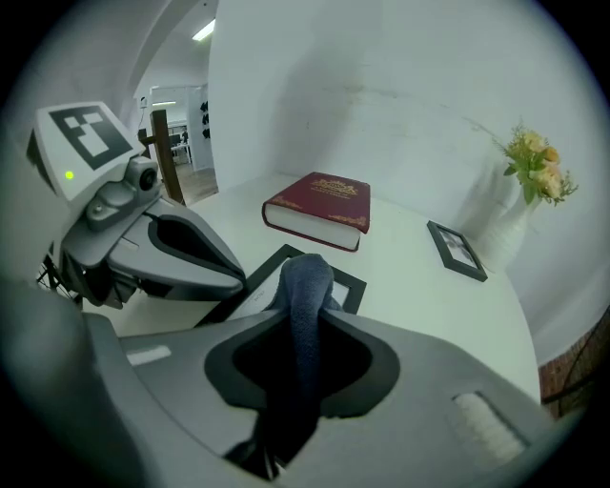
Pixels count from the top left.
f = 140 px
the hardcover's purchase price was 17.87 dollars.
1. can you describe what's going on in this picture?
a gray gripper is holding a dark blue cloth over a framed item on a white table. a thick red book, a smaller black frame and a white vase of flowers are also on the table, and another gripper with a black and white marker is on the left. a doorway to another room shows in the background.
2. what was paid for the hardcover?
it was bought for 17.87 dollars.
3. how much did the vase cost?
i can't tell the vase's price from a photo.
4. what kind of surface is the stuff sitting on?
it's all on a smooth white tabletop next to a pale wall.
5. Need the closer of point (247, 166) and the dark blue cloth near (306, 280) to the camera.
The dark blue cloth near (306, 280).
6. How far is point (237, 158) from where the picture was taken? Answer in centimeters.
55.6 cm.
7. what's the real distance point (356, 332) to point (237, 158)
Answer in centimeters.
71.9 cm.
